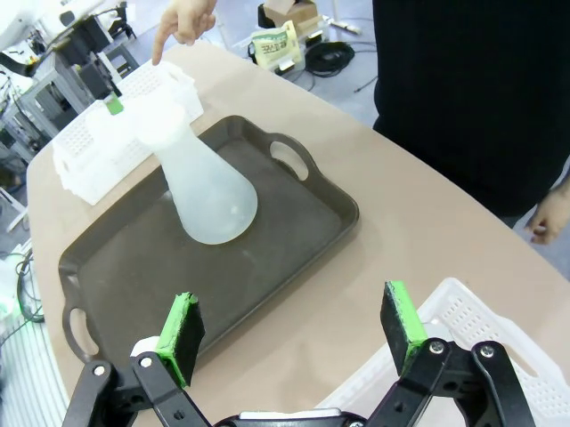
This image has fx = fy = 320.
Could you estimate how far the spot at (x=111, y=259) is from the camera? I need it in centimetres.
I'd estimate 43.8 cm.
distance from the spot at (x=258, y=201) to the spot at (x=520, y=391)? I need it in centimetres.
38.5 cm or so.
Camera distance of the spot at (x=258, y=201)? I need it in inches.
16.8 in.
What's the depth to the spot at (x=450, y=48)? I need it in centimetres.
Approximately 30.2 cm.
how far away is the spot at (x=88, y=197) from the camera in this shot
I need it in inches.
Its depth is about 19.2 in.
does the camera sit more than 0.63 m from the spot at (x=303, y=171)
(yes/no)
no
